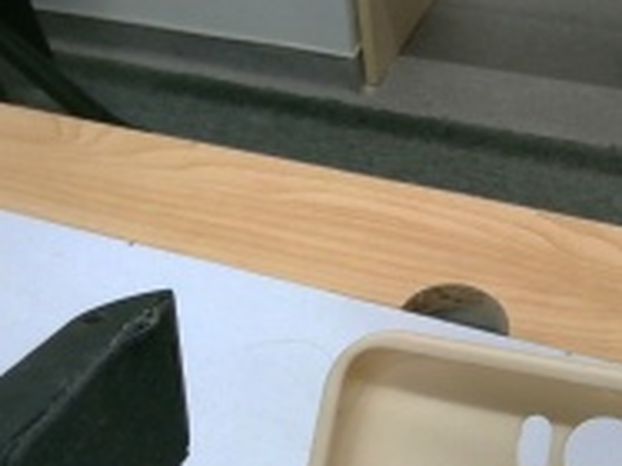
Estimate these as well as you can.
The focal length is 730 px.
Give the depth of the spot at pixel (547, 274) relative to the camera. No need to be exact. Its depth is about 32 cm.
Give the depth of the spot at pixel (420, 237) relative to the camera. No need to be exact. Its depth is about 35 cm.
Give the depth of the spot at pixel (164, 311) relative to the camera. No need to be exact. Its depth is about 9 cm.
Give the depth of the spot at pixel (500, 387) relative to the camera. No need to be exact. Its depth is about 15 cm.
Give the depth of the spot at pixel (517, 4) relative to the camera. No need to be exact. Its depth is about 174 cm.
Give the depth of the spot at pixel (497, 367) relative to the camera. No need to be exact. Its depth is about 15 cm.
